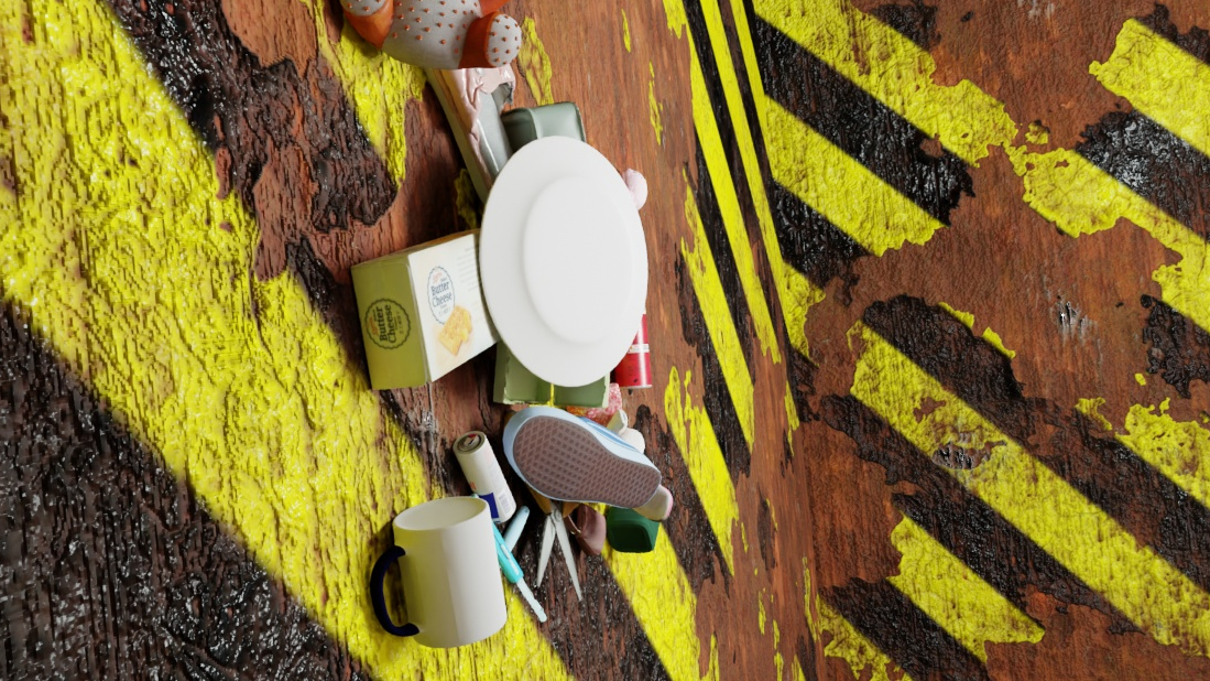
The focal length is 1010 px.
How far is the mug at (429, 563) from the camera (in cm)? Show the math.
Edge pixels: (445, 497), (445, 648)
True size across the line of sight ≈ 12.1 cm
Size in pixels = 648 - 497 = 151 px
Depth = focal length × true size / size in pixels = 1010 × 12.1 / 151 = 80.9 cm
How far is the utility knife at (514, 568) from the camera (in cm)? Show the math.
Edge pixels: (491, 527), (544, 622)
True size across the line of sight ≈ 10.4 cm
Size in pixels = √((544 - 491)² + (622 - 527)²) = 109 px
Depth = focal length × true size / size in pixels = 1010 × 10.4 / 109 = 96.4 cm
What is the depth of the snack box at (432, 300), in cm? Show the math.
Edge pixels: (411, 247), (437, 379)
True size across the line of sight ≈ 11.9 cm
Size in pixels = √((437 - 411)² + (379 - 247)²) = 135 px
Depth = focal length × true size / size in pixels = 1010 × 11.9 / 135 = 89.0 cm
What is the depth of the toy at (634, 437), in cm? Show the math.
Edge pixels: (611, 388), (671, 511)
True size across the line of sight ≈ 16.5 cm
Size in pixels = √((671 - 611)² + (511 - 388)²) = 137 px
Depth = focal length × true size / size in pixels = 1010 × 16.5 / 137 = 121.6 cm
